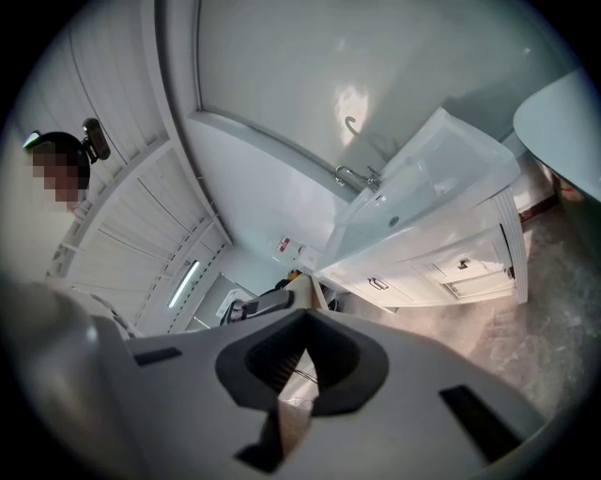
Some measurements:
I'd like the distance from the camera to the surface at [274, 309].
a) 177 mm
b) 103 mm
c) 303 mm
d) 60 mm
a)
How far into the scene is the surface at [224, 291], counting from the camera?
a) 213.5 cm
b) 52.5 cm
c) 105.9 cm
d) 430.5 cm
d)
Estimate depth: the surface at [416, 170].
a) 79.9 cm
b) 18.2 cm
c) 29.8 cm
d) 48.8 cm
d)
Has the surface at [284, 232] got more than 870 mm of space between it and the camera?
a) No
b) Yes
b)
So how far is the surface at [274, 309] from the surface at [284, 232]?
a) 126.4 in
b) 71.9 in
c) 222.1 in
b)
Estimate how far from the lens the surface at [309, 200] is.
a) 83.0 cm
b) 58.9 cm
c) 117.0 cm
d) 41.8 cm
c)
